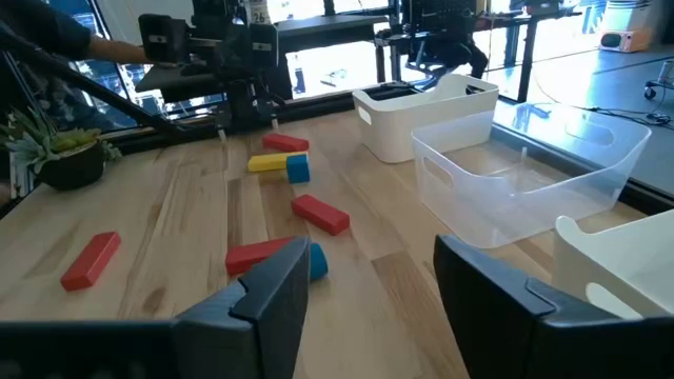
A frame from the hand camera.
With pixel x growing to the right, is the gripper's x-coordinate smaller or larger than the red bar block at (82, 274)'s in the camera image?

larger

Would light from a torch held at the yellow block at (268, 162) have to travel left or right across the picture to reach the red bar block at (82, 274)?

left

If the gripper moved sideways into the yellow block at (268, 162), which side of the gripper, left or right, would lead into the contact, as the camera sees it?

left

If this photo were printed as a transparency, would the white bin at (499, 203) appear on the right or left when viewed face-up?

right

